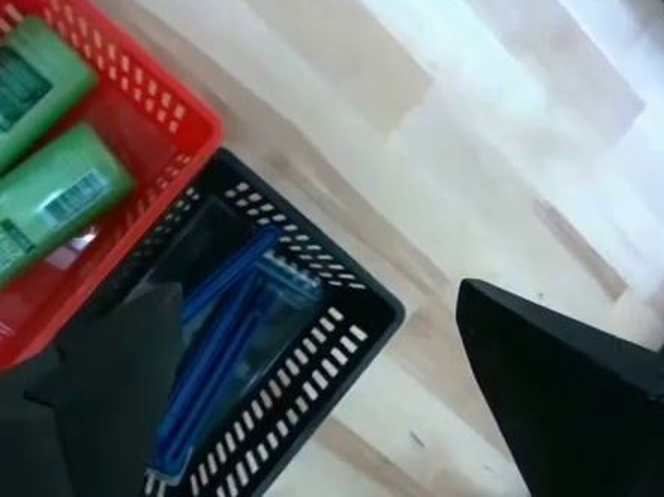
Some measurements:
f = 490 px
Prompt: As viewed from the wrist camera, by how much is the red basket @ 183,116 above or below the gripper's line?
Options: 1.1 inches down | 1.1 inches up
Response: 1.1 inches up

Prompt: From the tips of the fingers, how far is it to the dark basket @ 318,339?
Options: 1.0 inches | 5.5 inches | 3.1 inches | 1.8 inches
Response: 5.5 inches

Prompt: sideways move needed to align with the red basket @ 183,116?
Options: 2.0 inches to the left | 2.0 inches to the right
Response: 2.0 inches to the left

